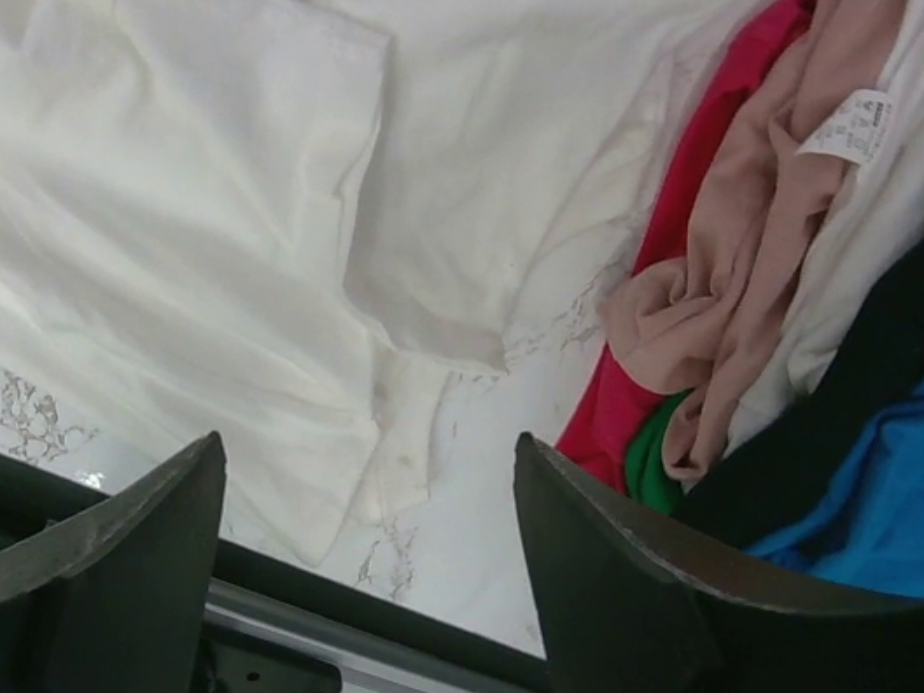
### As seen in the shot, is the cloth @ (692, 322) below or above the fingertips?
Above.

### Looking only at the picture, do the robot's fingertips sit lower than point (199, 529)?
No.

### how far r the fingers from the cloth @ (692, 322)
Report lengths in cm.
16.0 cm.

